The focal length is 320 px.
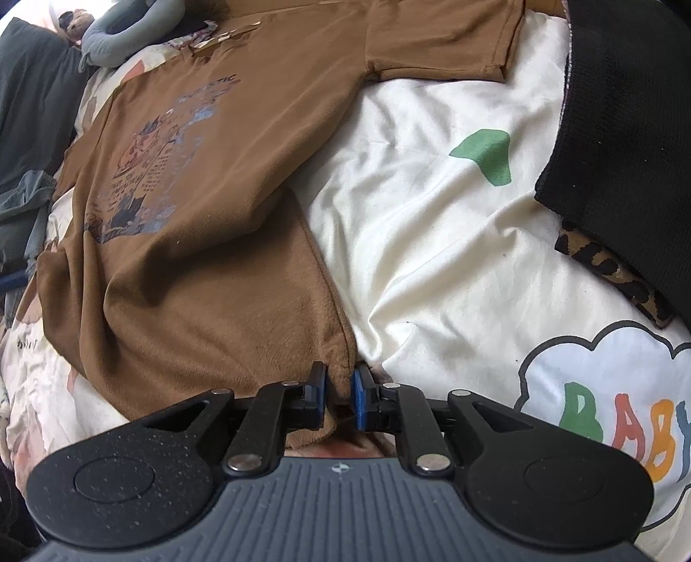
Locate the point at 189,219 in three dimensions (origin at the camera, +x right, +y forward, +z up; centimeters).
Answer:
(-11.5, 21.8, 5.6)

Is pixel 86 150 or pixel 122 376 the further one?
pixel 86 150

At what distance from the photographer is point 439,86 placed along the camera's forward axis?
0.23m

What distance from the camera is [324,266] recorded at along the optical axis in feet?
0.65

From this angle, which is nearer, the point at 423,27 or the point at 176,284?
the point at 176,284

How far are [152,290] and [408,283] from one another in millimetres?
200

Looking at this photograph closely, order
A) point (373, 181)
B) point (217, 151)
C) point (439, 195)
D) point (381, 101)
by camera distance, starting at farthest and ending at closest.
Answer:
point (217, 151), point (381, 101), point (373, 181), point (439, 195)

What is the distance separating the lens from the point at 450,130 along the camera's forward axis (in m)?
0.21

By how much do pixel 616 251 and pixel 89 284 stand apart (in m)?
0.43

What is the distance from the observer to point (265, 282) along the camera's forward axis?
20.6 centimetres

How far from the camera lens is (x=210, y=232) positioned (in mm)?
218

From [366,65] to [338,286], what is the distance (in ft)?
0.72

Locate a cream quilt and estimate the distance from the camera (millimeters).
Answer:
(432, 225), 189 millimeters

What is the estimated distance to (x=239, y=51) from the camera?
36.7 centimetres

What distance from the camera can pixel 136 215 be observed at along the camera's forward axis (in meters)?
0.30

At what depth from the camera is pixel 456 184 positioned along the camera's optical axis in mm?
188

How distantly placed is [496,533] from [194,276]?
24.1 centimetres

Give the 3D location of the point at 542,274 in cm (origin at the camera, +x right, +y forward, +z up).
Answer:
(11.1, 15.4, 1.1)
